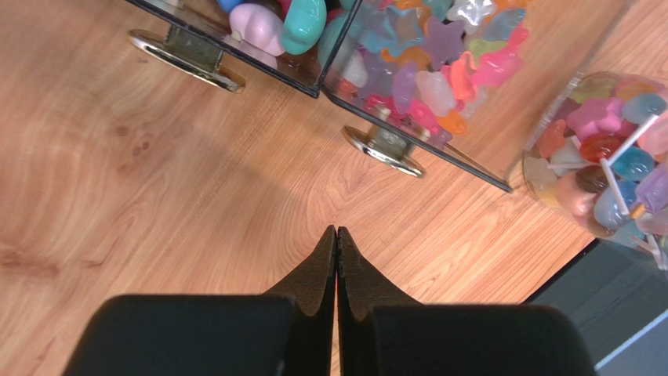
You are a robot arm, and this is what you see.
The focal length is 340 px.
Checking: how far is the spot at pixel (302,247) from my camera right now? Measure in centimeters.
20.1 cm

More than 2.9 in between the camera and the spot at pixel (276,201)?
yes

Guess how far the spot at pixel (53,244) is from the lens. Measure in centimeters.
17.2 cm

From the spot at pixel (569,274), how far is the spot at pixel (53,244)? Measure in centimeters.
33.1 cm

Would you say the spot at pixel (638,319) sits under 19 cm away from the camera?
no

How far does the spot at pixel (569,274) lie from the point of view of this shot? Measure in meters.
0.251 m

